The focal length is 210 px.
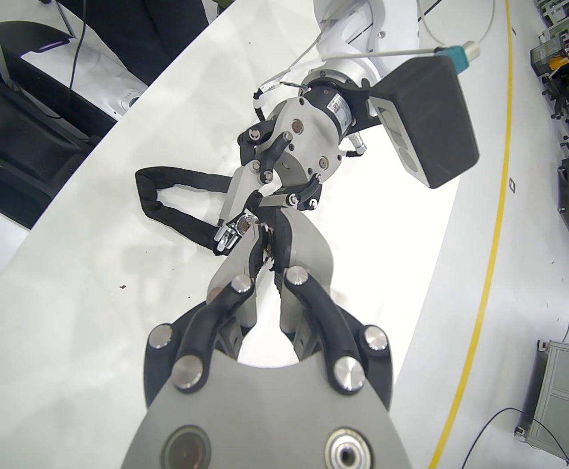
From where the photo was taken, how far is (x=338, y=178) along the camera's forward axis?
0.367 m

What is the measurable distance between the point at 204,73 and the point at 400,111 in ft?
1.095

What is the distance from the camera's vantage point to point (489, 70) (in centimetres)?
190.0

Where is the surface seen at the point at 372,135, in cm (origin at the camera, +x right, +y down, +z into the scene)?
(18.6, -17.5, 40.4)

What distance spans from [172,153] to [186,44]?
433mm

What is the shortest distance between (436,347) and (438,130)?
1.632 meters

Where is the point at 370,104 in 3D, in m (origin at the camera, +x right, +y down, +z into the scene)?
(0.082, -0.106, 0.180)

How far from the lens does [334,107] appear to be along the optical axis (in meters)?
0.180

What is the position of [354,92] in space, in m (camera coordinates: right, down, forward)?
(0.067, -0.115, 0.178)

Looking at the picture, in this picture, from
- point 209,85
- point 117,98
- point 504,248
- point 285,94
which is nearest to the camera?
point 209,85

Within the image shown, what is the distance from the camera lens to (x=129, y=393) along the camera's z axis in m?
0.243

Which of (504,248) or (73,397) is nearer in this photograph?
(73,397)

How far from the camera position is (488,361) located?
54.73 inches

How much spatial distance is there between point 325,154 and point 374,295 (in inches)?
11.21

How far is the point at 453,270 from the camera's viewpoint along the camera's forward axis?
132.8cm

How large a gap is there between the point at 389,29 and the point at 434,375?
5.640 ft

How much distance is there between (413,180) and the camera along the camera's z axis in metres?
0.424

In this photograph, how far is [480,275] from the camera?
143.2 cm

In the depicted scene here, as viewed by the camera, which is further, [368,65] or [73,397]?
[73,397]

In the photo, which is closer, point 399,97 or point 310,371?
point 310,371

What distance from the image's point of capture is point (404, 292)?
381mm

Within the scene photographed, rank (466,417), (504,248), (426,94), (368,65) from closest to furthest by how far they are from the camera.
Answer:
(426,94) → (368,65) → (466,417) → (504,248)

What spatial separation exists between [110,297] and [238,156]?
0.818 feet
